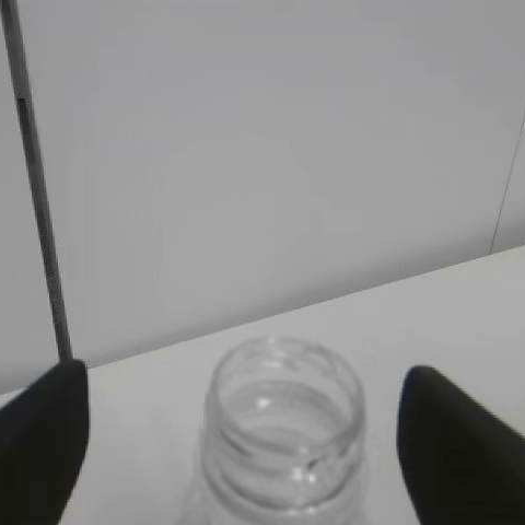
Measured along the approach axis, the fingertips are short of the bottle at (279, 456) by 0.134 m.
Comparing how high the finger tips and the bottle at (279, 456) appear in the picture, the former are higher.
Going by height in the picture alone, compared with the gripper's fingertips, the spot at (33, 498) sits lower.
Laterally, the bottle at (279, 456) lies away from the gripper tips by 0.019 m to the right.
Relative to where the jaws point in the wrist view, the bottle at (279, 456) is 0.142 m down.
